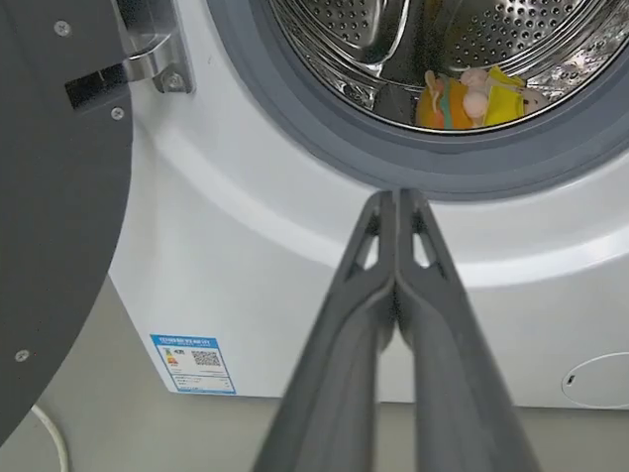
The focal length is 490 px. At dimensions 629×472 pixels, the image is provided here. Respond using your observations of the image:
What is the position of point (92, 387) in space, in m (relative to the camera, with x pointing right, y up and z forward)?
(-0.269, -0.183, 0.675)

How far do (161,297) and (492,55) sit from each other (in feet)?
1.719

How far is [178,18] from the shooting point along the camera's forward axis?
0.320 m

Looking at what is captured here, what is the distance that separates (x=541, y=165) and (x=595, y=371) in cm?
26.4

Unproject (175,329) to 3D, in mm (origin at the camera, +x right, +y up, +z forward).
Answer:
(-136, -91, 528)

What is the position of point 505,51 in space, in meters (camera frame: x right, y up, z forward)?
(0.270, 0.265, 0.635)

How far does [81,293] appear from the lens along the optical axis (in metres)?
0.345

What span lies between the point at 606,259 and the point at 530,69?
0.380m

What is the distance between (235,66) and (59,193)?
0.131 metres

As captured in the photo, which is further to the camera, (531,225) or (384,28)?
(384,28)

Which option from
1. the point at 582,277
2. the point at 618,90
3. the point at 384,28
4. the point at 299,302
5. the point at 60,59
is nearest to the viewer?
the point at 60,59

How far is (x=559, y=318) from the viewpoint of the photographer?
0.426m

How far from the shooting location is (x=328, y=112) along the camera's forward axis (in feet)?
1.273

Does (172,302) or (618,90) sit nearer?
(618,90)

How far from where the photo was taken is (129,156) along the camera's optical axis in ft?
1.074

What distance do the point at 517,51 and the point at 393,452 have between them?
543 mm

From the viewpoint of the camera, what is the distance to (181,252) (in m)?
0.446

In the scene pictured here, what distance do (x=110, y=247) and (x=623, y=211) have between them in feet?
1.249

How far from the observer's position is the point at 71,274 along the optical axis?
0.332 metres

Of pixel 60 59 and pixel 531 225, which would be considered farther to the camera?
pixel 531 225

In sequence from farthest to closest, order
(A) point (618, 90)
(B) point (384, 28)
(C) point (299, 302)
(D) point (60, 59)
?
(B) point (384, 28)
(C) point (299, 302)
(A) point (618, 90)
(D) point (60, 59)

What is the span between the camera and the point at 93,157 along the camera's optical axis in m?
0.308

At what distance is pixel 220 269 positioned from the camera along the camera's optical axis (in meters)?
0.454
